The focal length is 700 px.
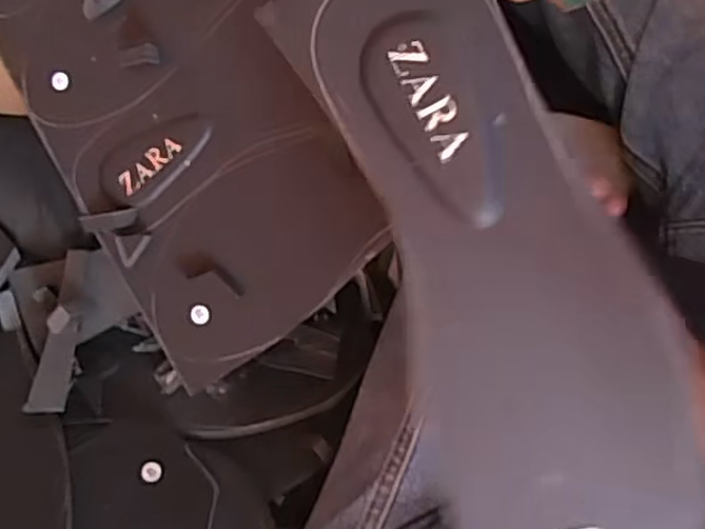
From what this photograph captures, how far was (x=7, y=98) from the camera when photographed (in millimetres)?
507

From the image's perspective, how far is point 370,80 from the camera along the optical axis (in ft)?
0.84

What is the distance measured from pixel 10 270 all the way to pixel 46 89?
0.12m

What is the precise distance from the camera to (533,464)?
28.5 centimetres

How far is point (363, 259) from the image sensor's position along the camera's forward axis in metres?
0.41

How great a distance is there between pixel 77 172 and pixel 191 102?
0.09 m

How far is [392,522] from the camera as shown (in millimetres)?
401

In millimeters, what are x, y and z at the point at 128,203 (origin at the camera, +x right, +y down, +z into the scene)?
(-138, -39, 432)

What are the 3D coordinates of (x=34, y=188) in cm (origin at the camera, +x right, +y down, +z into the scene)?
(-20.6, -5.1, 45.3)

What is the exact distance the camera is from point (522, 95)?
0.25 m

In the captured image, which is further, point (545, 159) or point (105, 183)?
point (105, 183)

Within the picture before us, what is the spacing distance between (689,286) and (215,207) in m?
0.27

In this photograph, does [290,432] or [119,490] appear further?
[290,432]

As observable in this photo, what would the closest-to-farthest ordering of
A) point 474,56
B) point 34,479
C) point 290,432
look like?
point 474,56
point 34,479
point 290,432

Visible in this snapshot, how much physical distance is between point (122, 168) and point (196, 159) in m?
0.05

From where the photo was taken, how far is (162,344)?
0.44 metres

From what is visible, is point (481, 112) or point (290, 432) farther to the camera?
point (290, 432)

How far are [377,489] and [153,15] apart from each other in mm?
308

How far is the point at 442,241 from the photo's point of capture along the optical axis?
26.6cm

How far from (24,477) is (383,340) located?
0.21 m

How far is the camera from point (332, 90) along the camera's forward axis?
0.847 feet

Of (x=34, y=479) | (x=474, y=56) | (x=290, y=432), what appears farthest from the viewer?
(x=290, y=432)

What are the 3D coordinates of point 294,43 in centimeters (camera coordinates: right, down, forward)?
(-2.2, -8.4, 25.6)
